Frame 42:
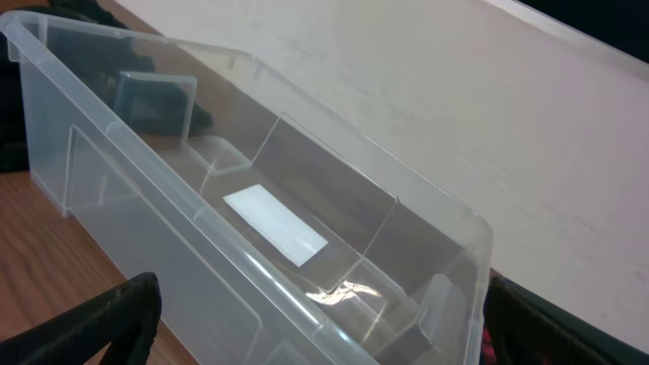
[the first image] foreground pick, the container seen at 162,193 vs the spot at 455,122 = container seen at 162,193
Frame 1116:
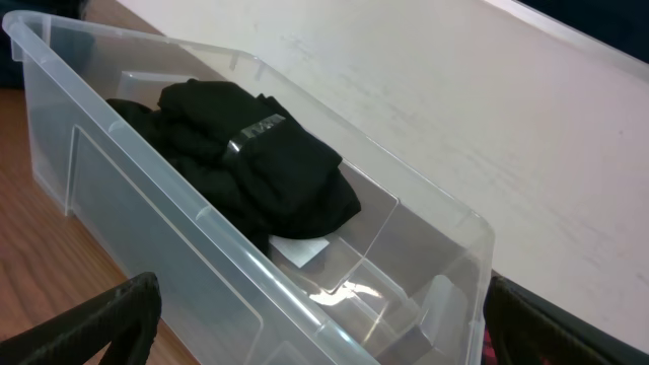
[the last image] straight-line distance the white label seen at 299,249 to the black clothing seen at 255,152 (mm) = 114
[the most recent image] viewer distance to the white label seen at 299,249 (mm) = 350
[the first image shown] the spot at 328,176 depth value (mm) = 422
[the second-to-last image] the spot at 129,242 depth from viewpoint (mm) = 235
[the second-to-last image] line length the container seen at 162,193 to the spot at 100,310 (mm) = 116
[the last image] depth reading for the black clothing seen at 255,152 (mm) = 313
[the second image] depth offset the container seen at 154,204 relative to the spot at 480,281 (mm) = -66
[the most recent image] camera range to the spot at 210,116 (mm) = 311
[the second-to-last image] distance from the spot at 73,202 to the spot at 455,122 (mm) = 561
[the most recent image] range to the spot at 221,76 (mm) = 427
